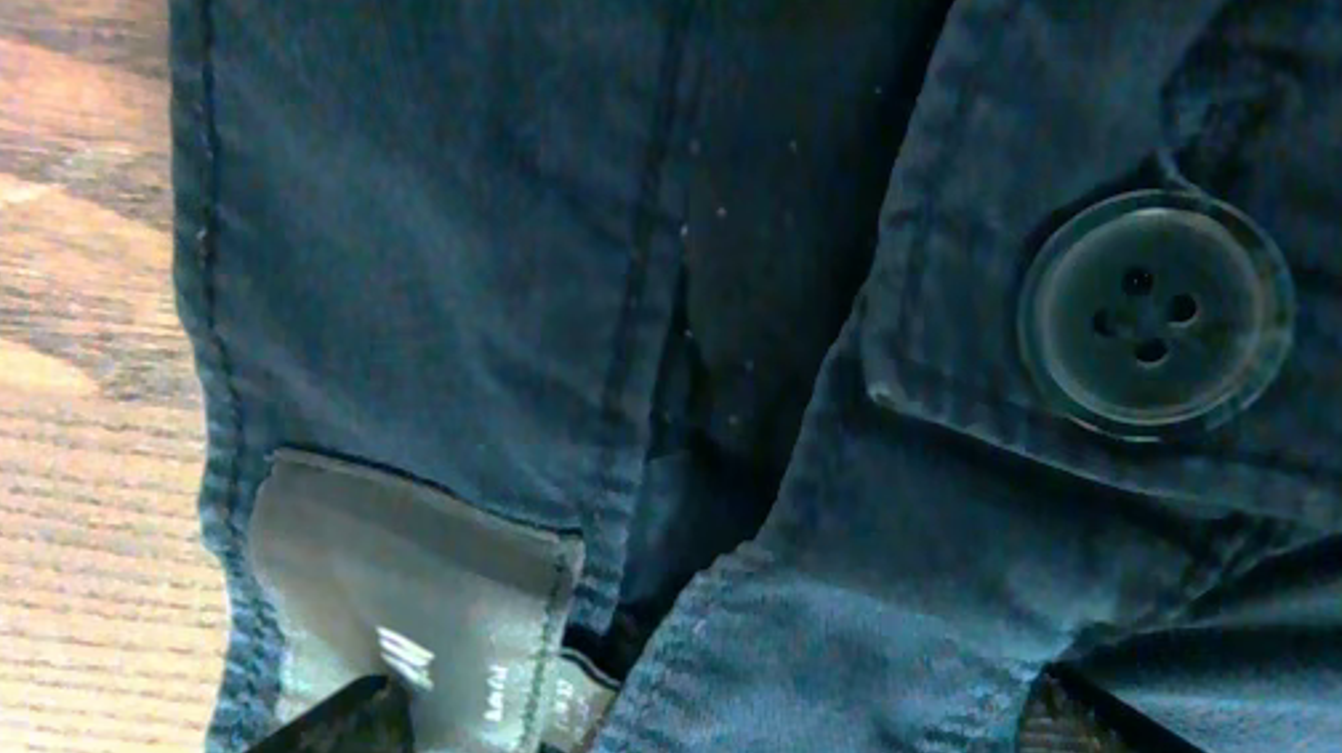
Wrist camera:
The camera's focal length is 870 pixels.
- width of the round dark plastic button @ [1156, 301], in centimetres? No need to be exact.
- 2 cm
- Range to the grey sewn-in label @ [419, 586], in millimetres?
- The grey sewn-in label @ [419, 586] sits about 84 mm away.
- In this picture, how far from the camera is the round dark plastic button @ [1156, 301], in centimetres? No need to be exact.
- Roughly 7 cm from the viewpoint.
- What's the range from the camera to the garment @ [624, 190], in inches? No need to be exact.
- The garment @ [624, 190] sits about 3 in away.
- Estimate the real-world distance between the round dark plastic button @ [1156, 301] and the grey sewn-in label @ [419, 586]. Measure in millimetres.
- The distance is about 70 mm.
